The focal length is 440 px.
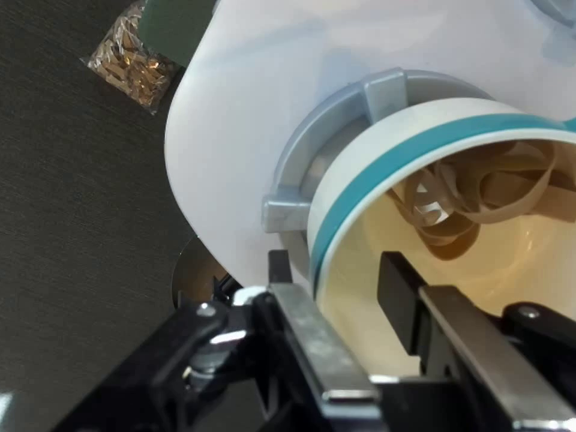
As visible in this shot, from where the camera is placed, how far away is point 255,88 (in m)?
0.207

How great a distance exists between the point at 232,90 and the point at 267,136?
28 mm

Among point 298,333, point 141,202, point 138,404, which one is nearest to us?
point 138,404

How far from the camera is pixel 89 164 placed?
1.093 meters

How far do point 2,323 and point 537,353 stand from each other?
1562 mm

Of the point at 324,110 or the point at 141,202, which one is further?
the point at 141,202

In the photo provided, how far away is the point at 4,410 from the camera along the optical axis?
4.937 feet

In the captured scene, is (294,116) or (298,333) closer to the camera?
(298,333)

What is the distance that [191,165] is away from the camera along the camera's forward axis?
8.72 inches

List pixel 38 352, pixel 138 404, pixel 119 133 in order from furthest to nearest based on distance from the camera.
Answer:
1. pixel 38 352
2. pixel 119 133
3. pixel 138 404

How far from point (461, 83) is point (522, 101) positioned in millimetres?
35

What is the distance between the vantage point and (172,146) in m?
0.217

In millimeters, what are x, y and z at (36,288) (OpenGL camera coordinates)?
(-751, -218, -1267)

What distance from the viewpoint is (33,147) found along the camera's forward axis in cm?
105.7

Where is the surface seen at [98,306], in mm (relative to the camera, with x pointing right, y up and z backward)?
(-585, -281, -1320)

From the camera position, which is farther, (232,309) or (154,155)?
(154,155)

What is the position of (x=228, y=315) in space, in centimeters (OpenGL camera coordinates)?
(-1.6, -2.7, -11.8)

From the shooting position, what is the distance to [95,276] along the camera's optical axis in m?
1.265

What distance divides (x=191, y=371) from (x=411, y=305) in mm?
83

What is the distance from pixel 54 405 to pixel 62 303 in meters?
0.482

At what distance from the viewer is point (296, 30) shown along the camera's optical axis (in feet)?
0.646

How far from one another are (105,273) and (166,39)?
2.867 ft

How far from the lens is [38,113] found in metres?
1.017
